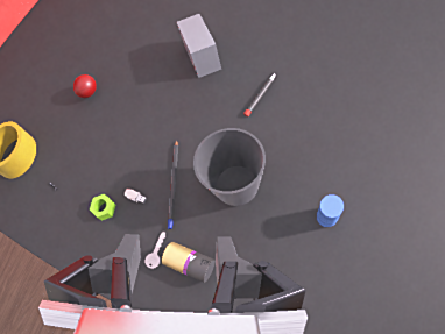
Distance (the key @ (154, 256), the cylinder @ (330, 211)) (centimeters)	24.0
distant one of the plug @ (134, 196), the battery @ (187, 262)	plug
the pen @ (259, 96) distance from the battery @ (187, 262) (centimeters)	27.7
